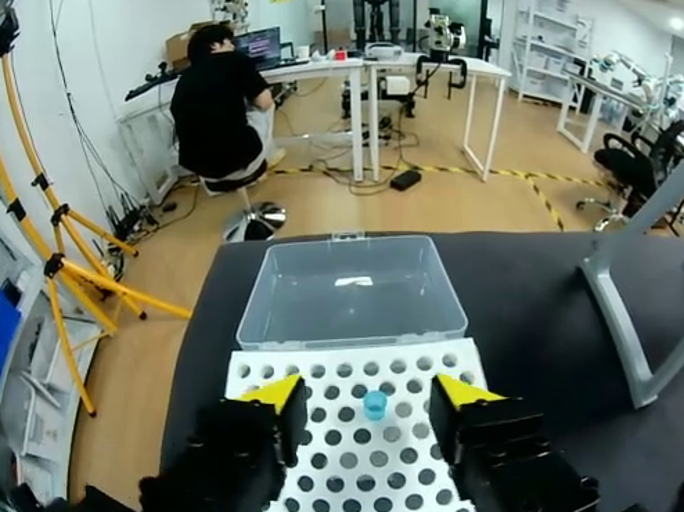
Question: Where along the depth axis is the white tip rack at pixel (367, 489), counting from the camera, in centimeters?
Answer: 9.7 centimeters.

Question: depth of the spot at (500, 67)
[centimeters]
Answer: 338.2 centimeters.

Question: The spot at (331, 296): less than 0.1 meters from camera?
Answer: No.

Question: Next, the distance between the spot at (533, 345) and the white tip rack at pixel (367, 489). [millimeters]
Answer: 176 millimeters.

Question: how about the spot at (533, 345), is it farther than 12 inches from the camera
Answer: No.

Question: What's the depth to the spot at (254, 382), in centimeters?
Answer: 13.2 centimeters.

